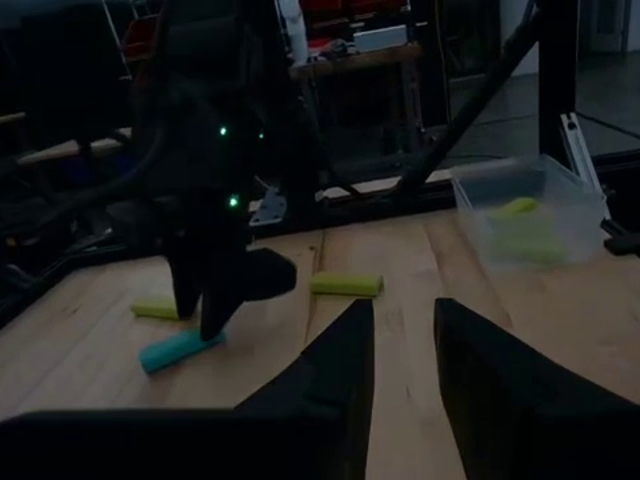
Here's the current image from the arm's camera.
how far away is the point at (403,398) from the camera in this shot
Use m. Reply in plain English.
The point at (403,398) appears at a camera distance of 0.309 metres.
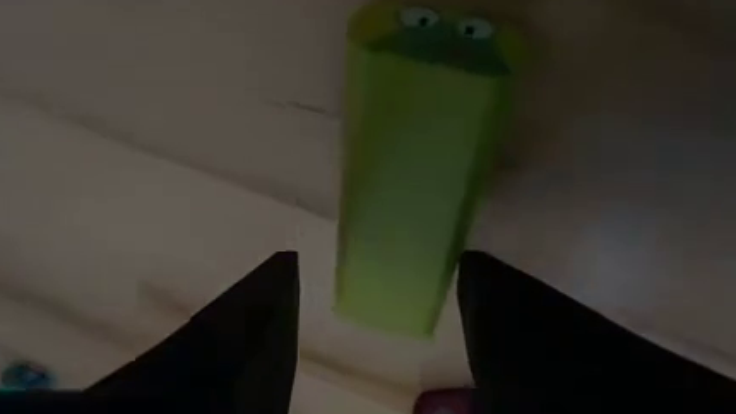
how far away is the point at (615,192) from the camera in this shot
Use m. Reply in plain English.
The point at (615,192) appears at a camera distance of 0.100 metres.
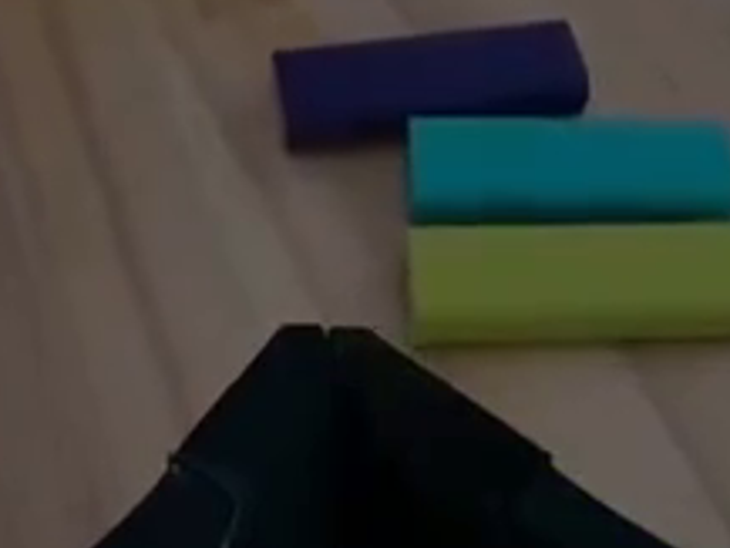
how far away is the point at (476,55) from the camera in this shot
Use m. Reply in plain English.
The point at (476,55) appears at a camera distance of 0.272 metres.
